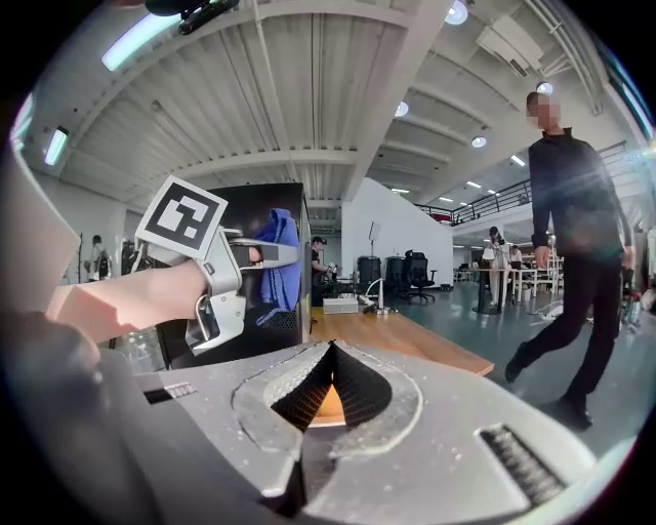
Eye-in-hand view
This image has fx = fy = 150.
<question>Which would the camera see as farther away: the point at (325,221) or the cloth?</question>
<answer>Looking at the point at (325,221) and the cloth, the one further back is the point at (325,221).</answer>
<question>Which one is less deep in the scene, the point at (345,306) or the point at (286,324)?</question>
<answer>Of the point at (345,306) and the point at (286,324), nearest the camera position is the point at (286,324).</answer>
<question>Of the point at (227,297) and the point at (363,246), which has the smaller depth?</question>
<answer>Comparing how far the point at (227,297) and the point at (363,246) are from the camera, the nearer is the point at (227,297).</answer>
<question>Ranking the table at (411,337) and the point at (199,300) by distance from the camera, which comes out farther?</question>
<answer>Ranking the table at (411,337) and the point at (199,300) by depth, the farther comes out as the table at (411,337).</answer>
